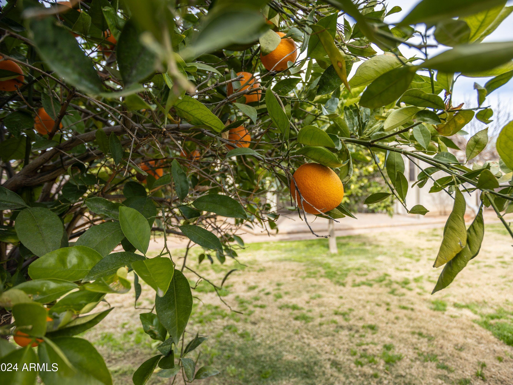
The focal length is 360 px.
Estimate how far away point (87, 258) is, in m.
0.366
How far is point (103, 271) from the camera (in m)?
0.362
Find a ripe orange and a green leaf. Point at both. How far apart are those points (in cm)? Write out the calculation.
Ripe orange: at (317, 188), depth ~ 43.1 cm
Green leaf: at (479, 56), depth ~ 28.7 cm
Difference in the image plane ~ 15.6 cm
Depth difference = 43.1 - 28.7 = 14.4 cm
Total distance = sqrt(difference in the image plane**2 + depth difference**2) = sqrt(15.6**2 + 14.4**2) = 21.2 cm
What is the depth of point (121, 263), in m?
0.368
